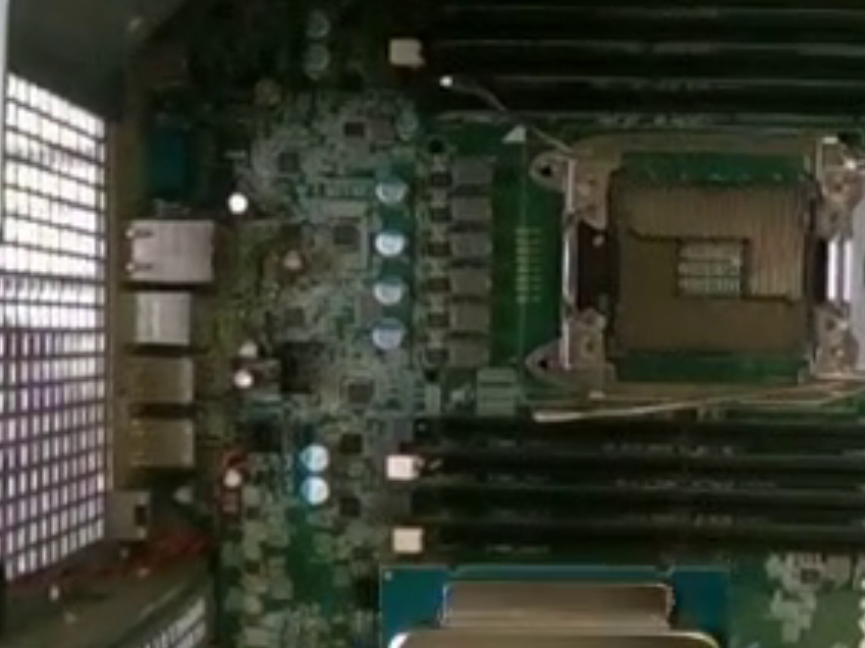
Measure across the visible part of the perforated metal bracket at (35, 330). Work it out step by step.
Actual size ≈ 10.9 cm
Opposite edges: (35, 90), (35, 570)
Apparent size = 570 - 90 = 480 px
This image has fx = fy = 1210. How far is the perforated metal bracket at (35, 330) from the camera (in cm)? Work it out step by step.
Distance from the camera = focal length * actual size / apparent size = 1210 * 10.9 / 480 = 27.5 cm
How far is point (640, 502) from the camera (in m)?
0.349
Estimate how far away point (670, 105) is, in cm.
34.5
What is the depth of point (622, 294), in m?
0.349
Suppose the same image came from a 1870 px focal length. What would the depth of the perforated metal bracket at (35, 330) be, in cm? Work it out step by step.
Distance from the camera = focal length * actual size / apparent size = 1870 * 10.9 / 480 = 42.5 cm
